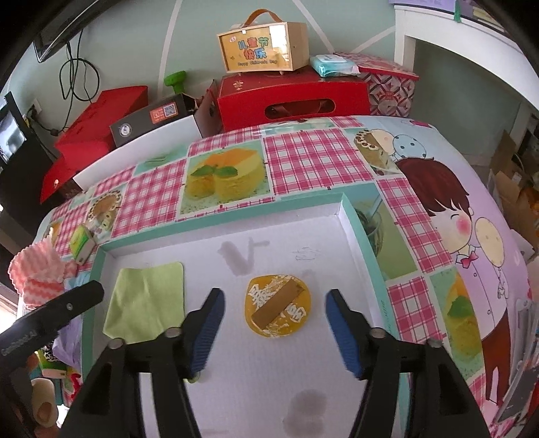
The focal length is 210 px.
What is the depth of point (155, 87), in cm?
44.6
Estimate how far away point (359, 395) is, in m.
0.110
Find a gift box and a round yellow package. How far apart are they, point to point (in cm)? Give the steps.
Gift box: pixel (391, 84), depth: about 35.1 cm
Round yellow package: pixel (262, 288), depth: about 15.0 cm
Gap in the image plane: about 52.5 cm
Depth gap = 35.1 - 15.0 = 20.1 cm
Total distance = sqrt(gap in the image plane^2 + depth gap^2) = sqrt(52.5^2 + 20.1^2) = 56.2 cm
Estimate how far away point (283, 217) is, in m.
0.193
